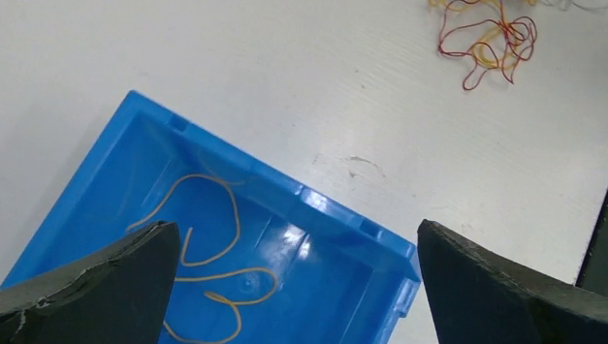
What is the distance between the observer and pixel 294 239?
1.188 feet

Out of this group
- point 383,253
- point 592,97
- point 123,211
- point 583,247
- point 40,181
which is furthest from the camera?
point 592,97

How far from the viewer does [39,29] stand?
374mm

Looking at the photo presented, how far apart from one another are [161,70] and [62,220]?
0.185m

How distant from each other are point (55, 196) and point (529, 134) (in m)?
0.438

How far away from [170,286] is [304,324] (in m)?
0.232

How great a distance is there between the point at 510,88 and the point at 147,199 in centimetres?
35.9

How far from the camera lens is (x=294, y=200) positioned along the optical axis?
27.0 centimetres

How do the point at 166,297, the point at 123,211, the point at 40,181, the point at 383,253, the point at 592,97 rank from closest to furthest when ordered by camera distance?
the point at 166,297 < the point at 383,253 < the point at 123,211 < the point at 40,181 < the point at 592,97

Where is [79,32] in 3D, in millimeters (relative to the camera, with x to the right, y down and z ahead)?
(-203, -126, 378)

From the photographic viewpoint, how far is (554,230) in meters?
0.396

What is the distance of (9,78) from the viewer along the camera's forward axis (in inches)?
14.29

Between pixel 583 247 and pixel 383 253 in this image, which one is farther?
pixel 583 247

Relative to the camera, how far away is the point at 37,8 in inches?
14.87

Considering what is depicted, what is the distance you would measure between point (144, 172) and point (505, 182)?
32.4 centimetres

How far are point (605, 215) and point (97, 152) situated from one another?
448 millimetres

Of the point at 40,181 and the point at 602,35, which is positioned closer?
the point at 40,181

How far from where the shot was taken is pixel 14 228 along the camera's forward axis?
0.340 metres

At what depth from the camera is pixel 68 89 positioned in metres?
0.367

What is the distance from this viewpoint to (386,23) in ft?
1.365

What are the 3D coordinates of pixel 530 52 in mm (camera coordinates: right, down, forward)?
(231, -121, 428)

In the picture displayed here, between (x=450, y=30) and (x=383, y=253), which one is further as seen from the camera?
(x=450, y=30)

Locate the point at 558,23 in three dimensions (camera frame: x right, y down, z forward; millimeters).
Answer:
(266, -155, 441)
